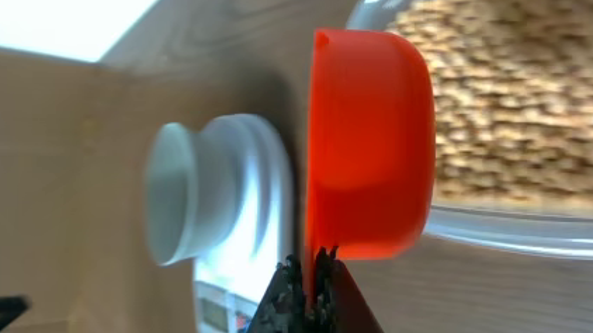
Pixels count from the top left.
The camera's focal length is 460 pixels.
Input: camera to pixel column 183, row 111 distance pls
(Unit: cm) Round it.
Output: 60
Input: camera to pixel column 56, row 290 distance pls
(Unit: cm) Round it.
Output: 105
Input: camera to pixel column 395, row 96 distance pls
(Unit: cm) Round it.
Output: 10
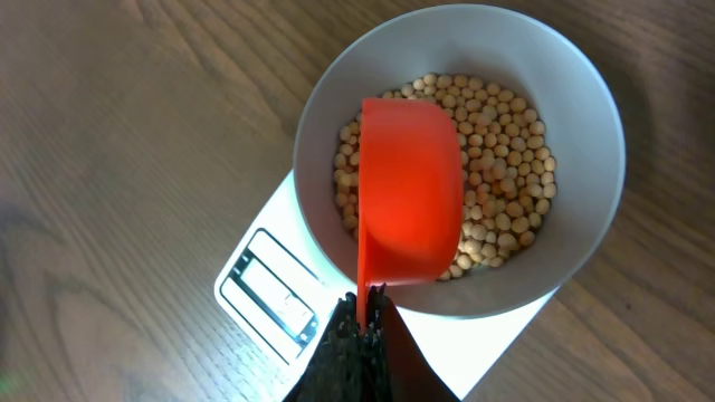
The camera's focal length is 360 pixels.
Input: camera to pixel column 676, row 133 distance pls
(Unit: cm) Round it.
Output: 19
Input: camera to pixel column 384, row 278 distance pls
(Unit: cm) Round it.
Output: 10
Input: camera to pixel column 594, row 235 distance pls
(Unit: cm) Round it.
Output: 12
